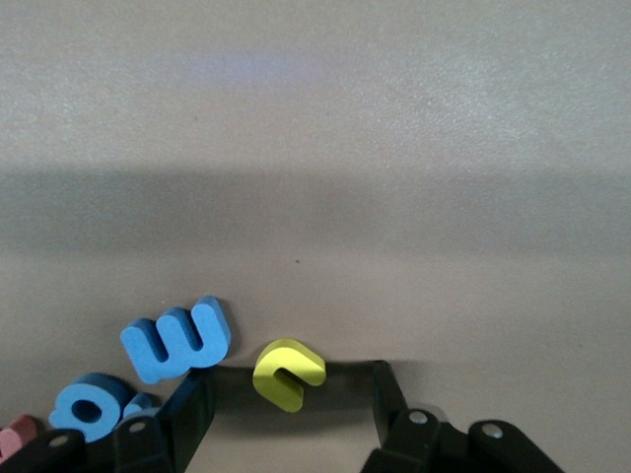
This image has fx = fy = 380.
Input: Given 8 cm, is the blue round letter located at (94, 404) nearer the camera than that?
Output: No
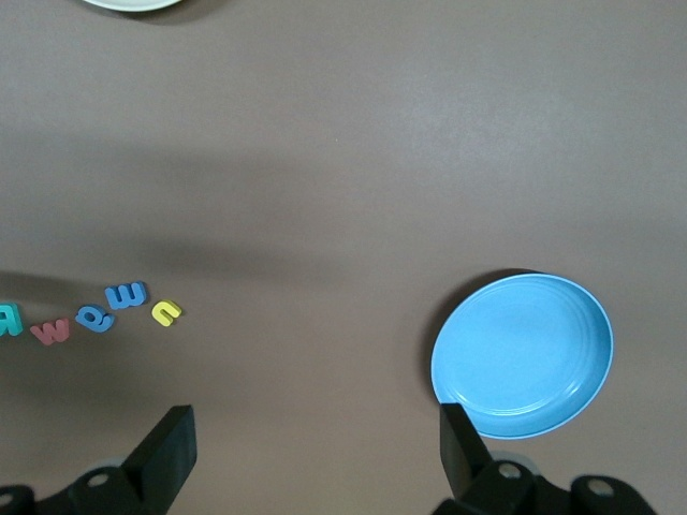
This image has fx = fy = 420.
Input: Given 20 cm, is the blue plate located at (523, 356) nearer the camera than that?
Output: No
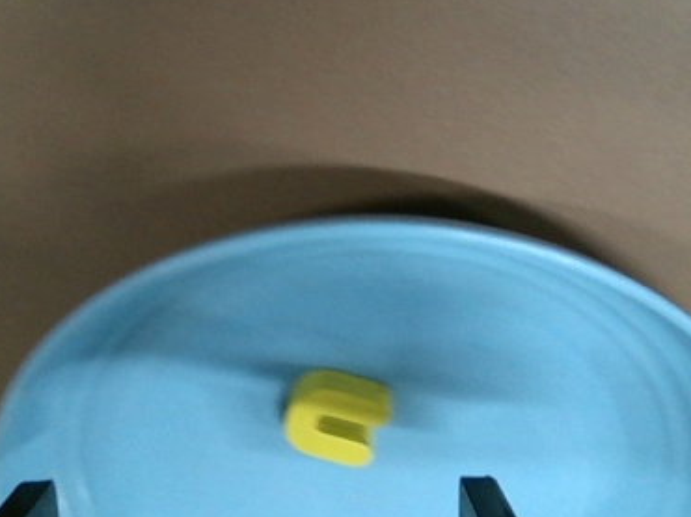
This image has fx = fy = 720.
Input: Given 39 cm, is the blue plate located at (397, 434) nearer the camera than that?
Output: Yes
